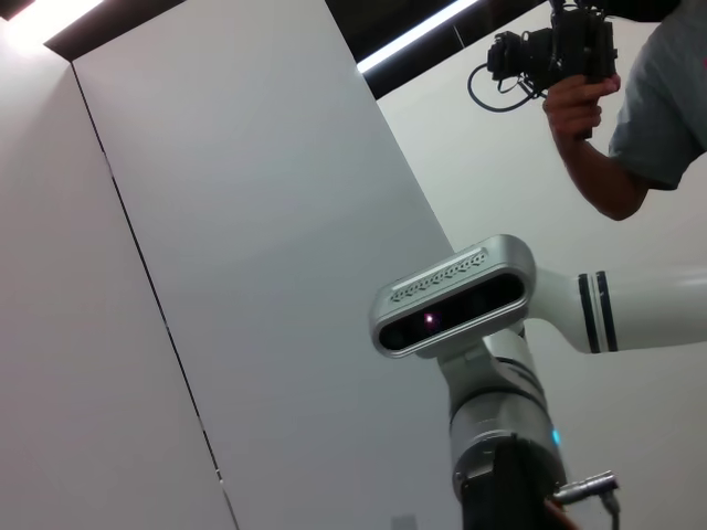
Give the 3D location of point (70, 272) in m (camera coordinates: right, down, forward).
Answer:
(-0.326, 0.005, 0.803)

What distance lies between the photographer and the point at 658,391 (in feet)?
6.73

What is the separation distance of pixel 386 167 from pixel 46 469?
53.4cm

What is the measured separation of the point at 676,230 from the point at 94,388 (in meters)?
1.90

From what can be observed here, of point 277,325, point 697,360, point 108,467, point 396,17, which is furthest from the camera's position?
point 396,17

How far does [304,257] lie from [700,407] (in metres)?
1.62

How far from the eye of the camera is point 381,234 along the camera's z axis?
0.89 m

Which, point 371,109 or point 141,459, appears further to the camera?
point 371,109

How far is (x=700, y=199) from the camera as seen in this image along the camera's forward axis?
6.907 ft

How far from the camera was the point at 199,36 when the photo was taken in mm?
994

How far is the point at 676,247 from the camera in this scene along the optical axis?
209.3 centimetres

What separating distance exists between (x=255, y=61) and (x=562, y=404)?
1578mm

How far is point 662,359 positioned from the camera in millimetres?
2067

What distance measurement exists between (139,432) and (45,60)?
1.813 feet

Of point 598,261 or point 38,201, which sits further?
point 598,261

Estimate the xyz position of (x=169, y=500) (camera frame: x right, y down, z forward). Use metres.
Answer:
(-0.200, 0.264, 0.768)

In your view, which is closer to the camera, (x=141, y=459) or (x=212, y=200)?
(x=141, y=459)

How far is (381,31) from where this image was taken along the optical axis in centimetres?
340.8

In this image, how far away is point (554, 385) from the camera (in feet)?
6.98

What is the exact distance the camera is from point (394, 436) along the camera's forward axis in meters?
0.84

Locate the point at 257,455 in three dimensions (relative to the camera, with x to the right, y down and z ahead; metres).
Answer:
(-0.114, 0.243, 0.873)

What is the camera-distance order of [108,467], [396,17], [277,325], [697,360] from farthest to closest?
[396,17], [697,360], [277,325], [108,467]

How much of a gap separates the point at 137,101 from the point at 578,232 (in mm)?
1585
